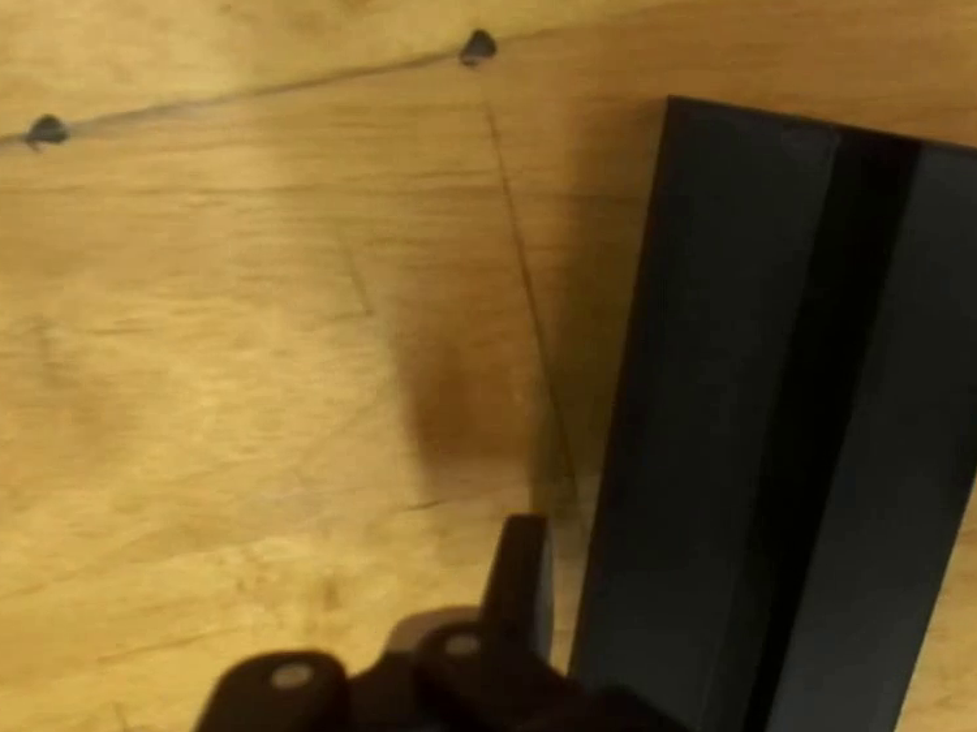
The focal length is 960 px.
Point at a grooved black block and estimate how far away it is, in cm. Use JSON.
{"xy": [849, 242], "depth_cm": 14.7}
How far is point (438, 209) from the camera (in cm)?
16.0
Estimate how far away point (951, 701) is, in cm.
20.2
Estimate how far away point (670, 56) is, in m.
0.155
